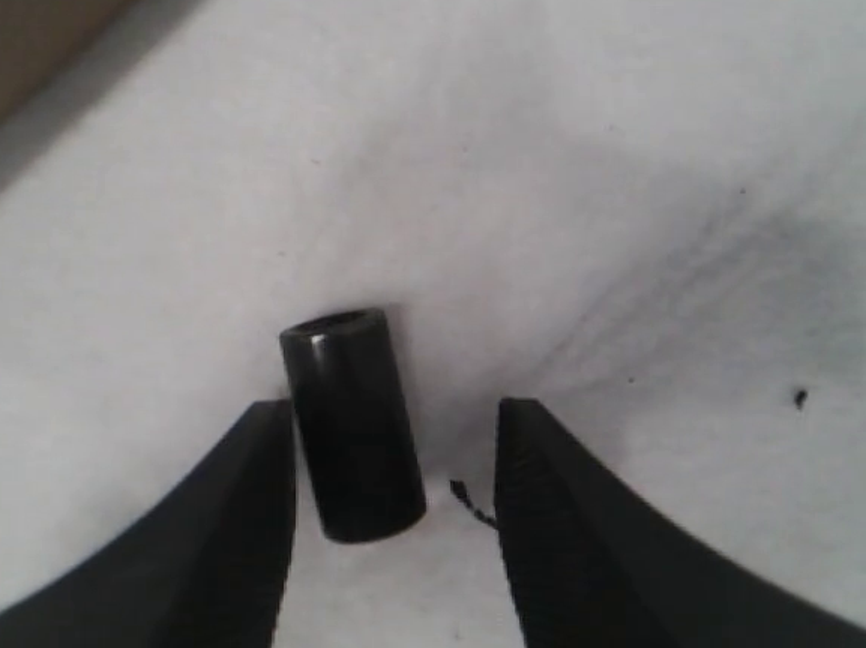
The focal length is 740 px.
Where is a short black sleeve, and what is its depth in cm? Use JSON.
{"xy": [353, 426], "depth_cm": 12.1}
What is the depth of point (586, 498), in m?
0.085
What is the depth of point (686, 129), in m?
0.125
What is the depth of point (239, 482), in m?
0.089
